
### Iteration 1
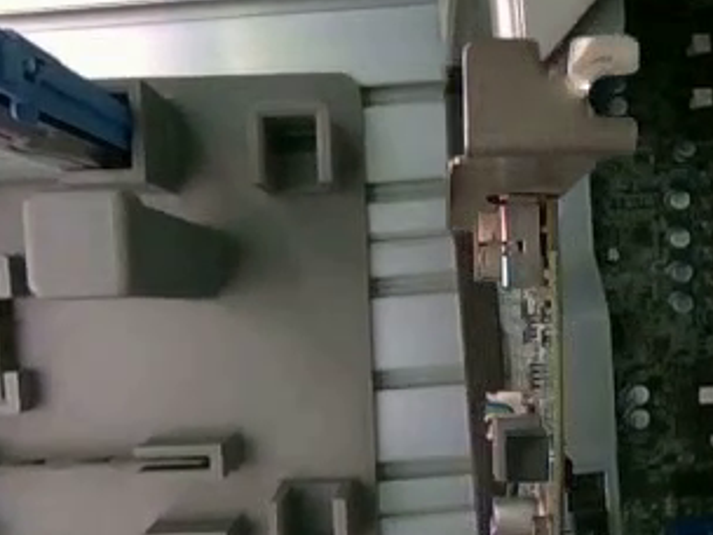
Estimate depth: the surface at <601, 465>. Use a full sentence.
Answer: The surface at <601, 465> lies at roughly 22.3 cm from the camera.
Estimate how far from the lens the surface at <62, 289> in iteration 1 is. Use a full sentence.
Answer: The estimated depth of the surface at <62, 289> in iteration 1 from the camera is 26.0 cm.

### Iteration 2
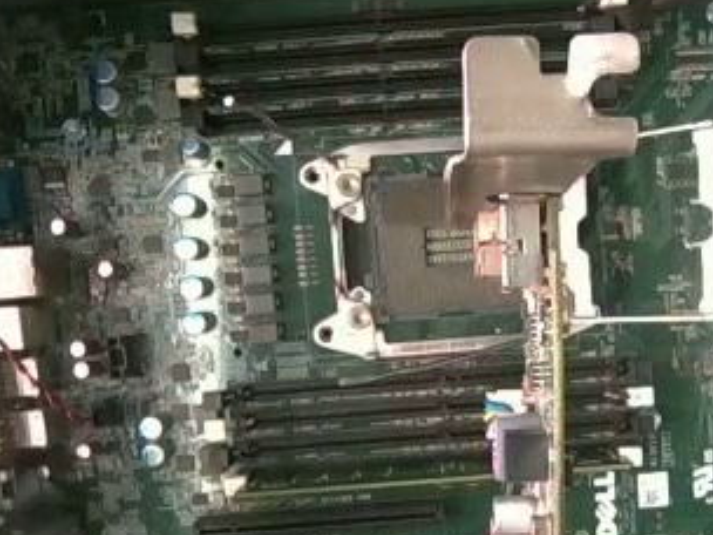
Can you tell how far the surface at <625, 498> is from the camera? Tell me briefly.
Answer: The depth of the surface at <625, 498> is 32.5 cm.
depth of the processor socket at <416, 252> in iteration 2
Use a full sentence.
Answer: The camera sees the processor socket at <416, 252> in iteration 2 at a depth of 33.1 cm.
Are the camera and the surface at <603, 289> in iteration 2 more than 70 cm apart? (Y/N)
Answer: N
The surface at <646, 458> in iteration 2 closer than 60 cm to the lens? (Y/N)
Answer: Y
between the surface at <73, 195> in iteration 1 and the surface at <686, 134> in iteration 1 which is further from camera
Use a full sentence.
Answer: Comparing how far the surface at <73, 195> in iteration 1 and the surface at <686, 134> in iteration 1 are from the camera, the farther is the surface at <686, 134> in iteration 1.
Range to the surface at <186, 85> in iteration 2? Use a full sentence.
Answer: The distance between the lens and the surface at <186, 85> in iteration 2 is 32.0 cm.
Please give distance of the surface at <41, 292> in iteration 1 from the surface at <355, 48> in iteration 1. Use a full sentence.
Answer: Measured point to point, the surface at <41, 292> in iteration 1 and the surface at <355, 48> in iteration 1 are 19.1 cm apart.
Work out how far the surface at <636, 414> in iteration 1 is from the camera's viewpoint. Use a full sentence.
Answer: Along the camera's viewing axis, the surface at <636, 414> in iteration 1 is 36.5 cm out.
